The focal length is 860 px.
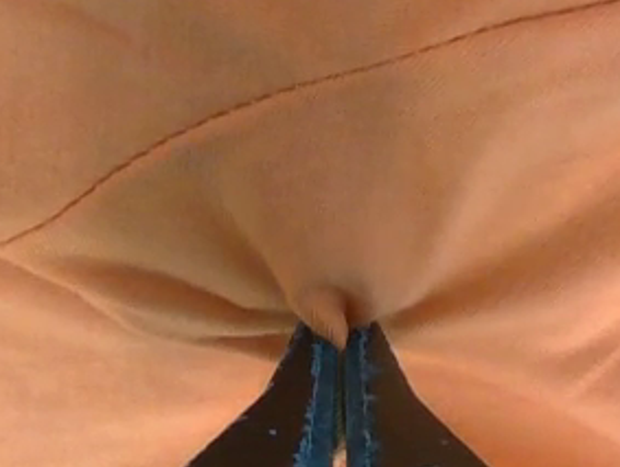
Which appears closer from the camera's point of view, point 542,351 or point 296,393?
point 296,393

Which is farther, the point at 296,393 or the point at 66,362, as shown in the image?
the point at 66,362

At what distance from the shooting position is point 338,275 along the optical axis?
139 mm

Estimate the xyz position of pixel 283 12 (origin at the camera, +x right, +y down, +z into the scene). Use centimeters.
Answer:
(-0.3, -2.9, 11.7)

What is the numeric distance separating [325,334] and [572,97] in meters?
0.052

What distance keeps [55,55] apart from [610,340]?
0.339ft

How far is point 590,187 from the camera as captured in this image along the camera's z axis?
13.5cm

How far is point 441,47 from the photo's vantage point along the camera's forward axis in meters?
0.121

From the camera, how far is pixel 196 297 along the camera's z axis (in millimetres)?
141

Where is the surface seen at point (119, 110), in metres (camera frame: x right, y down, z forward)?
(-0.026, -0.017, 0.123)

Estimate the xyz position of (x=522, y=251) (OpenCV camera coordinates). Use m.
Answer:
(0.035, 0.003, 0.139)

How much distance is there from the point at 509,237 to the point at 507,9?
0.037m

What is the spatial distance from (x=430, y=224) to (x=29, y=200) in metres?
0.060

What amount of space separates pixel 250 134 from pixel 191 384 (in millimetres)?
53

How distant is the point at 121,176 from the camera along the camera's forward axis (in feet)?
0.422

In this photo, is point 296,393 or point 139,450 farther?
point 139,450

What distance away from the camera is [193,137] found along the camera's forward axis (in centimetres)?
12.7

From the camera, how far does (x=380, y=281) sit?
13.9 centimetres

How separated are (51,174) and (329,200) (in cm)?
4.1

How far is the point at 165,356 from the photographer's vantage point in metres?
0.153

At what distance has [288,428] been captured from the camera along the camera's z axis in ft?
0.330
